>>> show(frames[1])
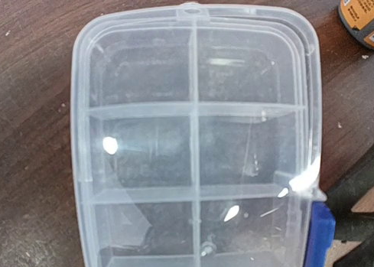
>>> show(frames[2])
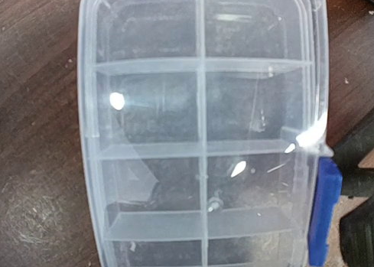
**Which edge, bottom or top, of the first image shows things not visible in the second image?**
Top

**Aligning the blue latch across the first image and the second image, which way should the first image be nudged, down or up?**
Up

